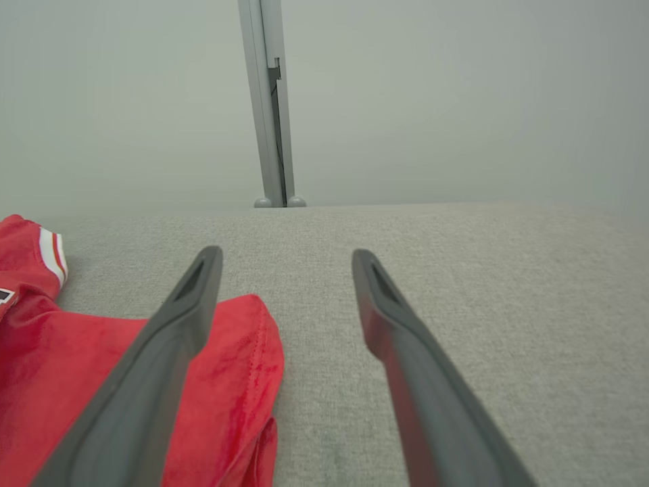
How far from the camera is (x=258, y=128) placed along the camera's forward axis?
0.60 metres

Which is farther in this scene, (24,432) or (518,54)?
(518,54)

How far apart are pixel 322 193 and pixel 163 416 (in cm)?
62.2

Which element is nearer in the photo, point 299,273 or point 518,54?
point 299,273

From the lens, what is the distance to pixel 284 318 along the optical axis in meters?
0.22

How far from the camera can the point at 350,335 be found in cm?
21.1

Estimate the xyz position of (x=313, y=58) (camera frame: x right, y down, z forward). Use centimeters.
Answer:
(-1.9, -30.4, 53.5)

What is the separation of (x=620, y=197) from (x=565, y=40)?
320 millimetres

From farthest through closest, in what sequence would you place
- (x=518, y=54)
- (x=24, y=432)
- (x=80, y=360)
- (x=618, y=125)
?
(x=618, y=125) → (x=518, y=54) → (x=80, y=360) → (x=24, y=432)

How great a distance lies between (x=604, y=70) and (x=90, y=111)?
890 millimetres

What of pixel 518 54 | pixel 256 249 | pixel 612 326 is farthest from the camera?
pixel 518 54

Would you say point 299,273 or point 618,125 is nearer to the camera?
point 299,273

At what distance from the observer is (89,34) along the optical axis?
0.51m

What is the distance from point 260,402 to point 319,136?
530 millimetres

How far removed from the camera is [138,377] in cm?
6.0

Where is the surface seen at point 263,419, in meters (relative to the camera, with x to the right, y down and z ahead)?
(-0.027, 0.078, 0.144)

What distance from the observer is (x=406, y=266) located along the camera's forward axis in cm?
27.3

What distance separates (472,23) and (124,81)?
0.59 m

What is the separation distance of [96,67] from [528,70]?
73.2 cm

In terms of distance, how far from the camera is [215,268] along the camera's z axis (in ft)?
0.31

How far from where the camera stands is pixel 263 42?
530 mm

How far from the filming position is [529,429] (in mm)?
165

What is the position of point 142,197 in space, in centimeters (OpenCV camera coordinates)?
(-39.5, -10.0, 67.8)
